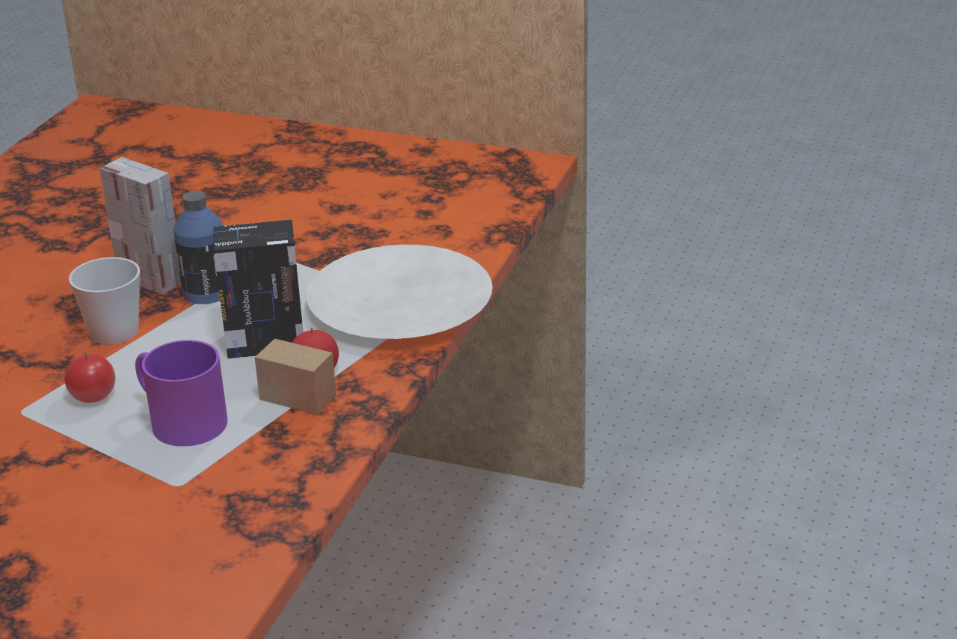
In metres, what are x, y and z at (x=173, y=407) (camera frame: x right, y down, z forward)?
(-0.353, 0.102, 1.882)

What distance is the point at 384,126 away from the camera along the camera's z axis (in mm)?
2641

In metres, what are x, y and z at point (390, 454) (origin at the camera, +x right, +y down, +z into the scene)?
(-0.161, 0.248, 2.984)

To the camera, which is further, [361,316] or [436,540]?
[436,540]

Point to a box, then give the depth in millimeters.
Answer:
[295,376], 1942 millimeters

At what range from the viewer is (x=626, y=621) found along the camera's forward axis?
101.67 inches

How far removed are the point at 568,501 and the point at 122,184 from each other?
1059mm

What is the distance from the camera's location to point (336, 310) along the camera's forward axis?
2.147 m

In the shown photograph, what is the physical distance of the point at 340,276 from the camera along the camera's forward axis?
87.24 inches

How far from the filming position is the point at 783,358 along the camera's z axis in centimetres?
322.2

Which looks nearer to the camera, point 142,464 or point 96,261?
point 142,464

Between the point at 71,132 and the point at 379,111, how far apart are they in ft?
1.687

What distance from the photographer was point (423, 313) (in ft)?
7.041

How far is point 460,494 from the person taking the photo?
2.877 m

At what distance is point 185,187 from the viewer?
249.4 cm

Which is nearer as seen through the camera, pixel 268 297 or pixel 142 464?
pixel 142 464

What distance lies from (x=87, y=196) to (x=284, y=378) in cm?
68.9

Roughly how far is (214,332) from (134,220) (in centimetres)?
19.6
